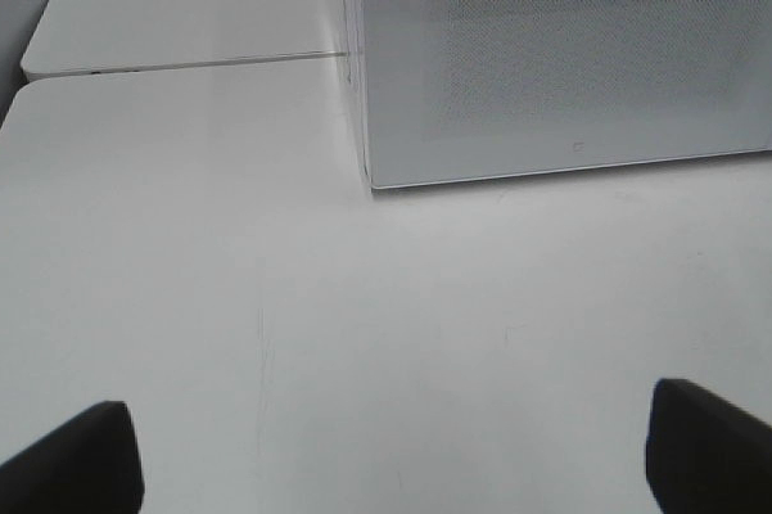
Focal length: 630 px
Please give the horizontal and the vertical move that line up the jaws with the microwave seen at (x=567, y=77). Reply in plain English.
12.5 centimeters right and 4.6 centimeters up in the end effector's frame.
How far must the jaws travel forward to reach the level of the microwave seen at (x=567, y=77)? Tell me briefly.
36.9 centimeters from the fingertips.
